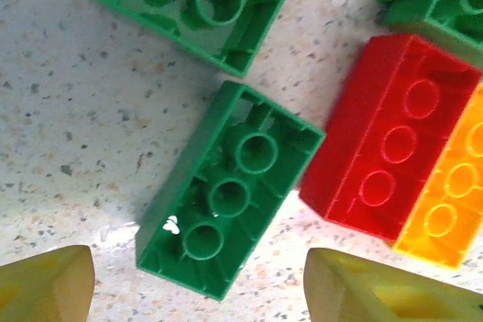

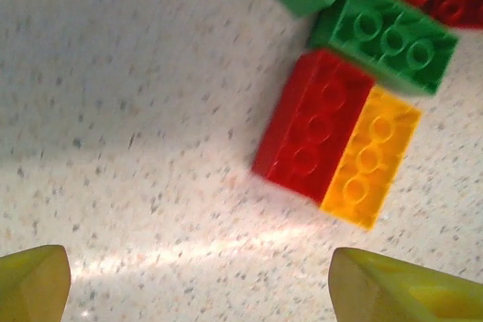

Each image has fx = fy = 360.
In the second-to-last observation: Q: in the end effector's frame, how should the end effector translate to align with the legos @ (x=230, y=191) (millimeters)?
11 millimeters to the right, then 2 millimeters up.
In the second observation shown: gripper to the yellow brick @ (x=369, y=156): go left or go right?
Right.
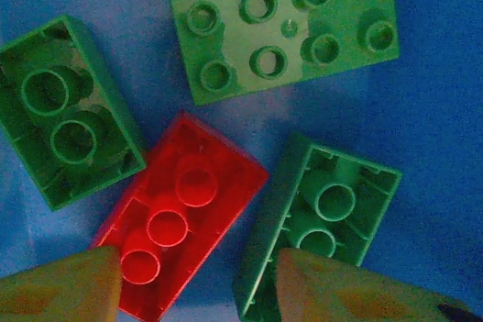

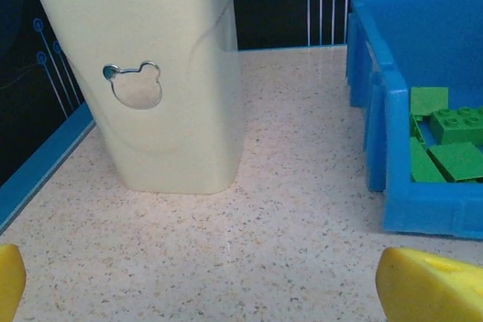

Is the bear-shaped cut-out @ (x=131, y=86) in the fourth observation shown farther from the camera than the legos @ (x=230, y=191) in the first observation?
Yes.
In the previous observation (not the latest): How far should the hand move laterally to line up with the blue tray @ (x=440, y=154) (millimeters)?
68 millimeters to the right.
